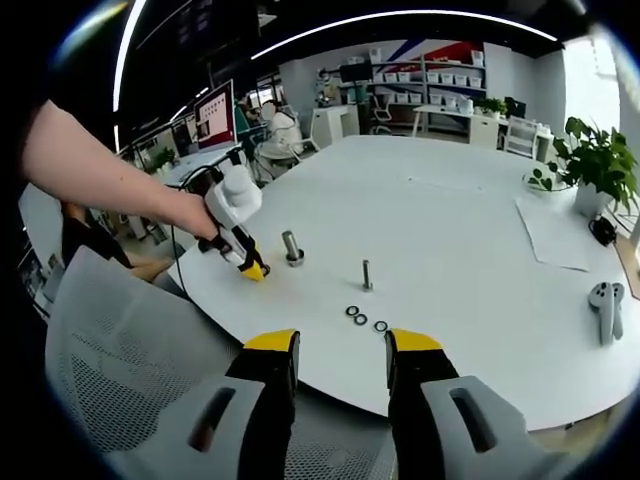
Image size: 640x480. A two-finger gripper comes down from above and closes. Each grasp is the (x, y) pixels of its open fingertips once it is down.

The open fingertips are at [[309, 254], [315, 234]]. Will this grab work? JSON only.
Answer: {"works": false, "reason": "misses"}

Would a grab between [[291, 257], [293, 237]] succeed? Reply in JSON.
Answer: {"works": true}

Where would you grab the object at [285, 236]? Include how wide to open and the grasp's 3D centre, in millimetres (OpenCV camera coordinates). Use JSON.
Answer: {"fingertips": [[280, 245], [305, 246]], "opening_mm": 52, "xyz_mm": [-77, 17, 385]}

